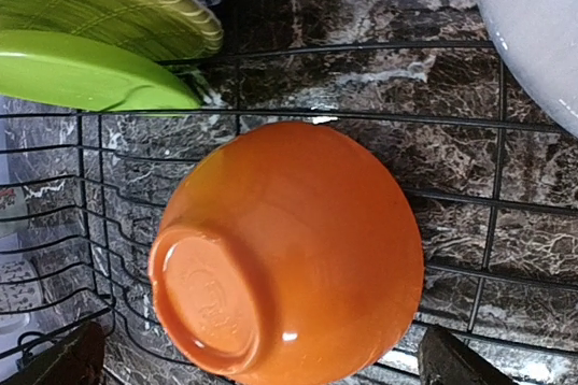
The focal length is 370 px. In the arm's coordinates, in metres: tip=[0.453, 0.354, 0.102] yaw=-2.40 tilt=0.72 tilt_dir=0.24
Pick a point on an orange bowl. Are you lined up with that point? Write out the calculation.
Orange bowl: pixel (287, 255)
Going straight down, the gripper lands at: (272, 343)
Gap right in the picture ≈ 0.000 m
Gap up in the picture ≈ 0.026 m
Picture right, in the arm's axes = (cos(yaw), sin(yaw)) = (cos(-2.40), sin(-2.40)) = (-0.737, -0.675)
Picture up, in the arm's axes = (-sin(yaw), cos(yaw)) = (0.675, -0.737)
Move = gap right · picture right + gap up · picture up = 0.000 · (-0.737, -0.675) + 0.026 · (0.675, -0.737) = (0.018, -0.019) m
Target = tip + move = (0.453, 0.354) + (0.018, -0.019) = (0.471, 0.335) m
Distance to move = √(0.018² + (-0.019)²) = 0.026 m
Lined up (within 0.02 m)? 0.026 ≥ 0.02, so no
